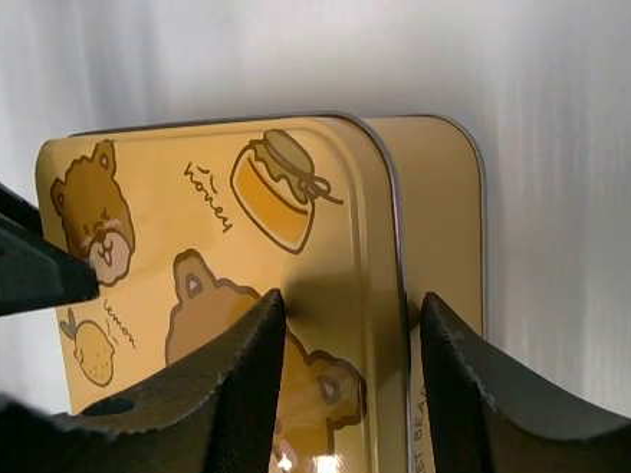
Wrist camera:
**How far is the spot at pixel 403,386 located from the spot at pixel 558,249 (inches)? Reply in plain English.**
Roughly 2.3 in in a straight line.

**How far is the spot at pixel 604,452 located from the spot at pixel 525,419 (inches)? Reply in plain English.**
Roughly 1.1 in in a straight line.

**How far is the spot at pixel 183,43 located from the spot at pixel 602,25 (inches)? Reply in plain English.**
Roughly 7.1 in in a straight line.

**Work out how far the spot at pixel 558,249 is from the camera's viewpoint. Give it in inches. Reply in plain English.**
About 6.1 in from the camera.

